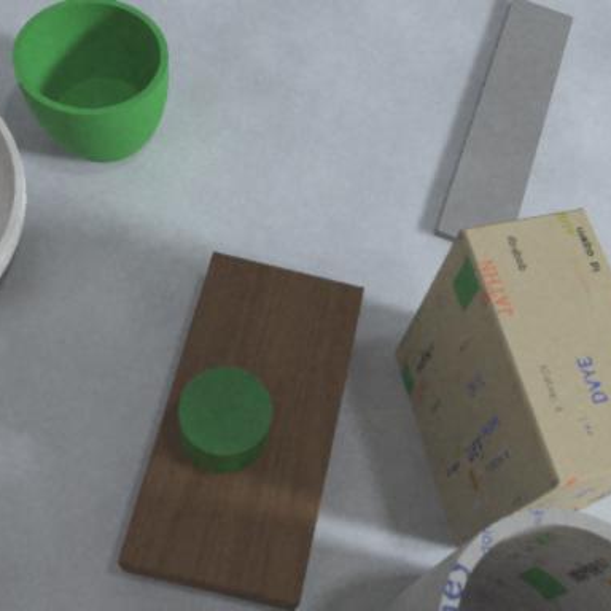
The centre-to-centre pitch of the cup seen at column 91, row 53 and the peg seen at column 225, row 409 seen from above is 14.0 cm.
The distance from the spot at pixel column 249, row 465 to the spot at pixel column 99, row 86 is 16.8 cm.
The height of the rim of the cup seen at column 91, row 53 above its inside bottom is 3.4 cm.
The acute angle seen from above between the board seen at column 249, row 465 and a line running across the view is 78 deg.
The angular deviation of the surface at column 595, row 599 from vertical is 2 deg.
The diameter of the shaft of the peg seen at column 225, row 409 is 2.7 cm.
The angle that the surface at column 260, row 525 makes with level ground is 0 deg.
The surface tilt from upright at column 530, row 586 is 2 deg.
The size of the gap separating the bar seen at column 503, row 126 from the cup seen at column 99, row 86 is 11.3 cm.
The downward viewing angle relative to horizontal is 64 deg.
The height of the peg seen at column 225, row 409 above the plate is 2.1 cm.
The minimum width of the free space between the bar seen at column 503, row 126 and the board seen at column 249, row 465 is 4.6 cm.
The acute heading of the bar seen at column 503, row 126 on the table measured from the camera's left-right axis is 70 deg.
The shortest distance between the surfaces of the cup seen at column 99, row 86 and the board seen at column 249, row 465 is 5.4 cm.
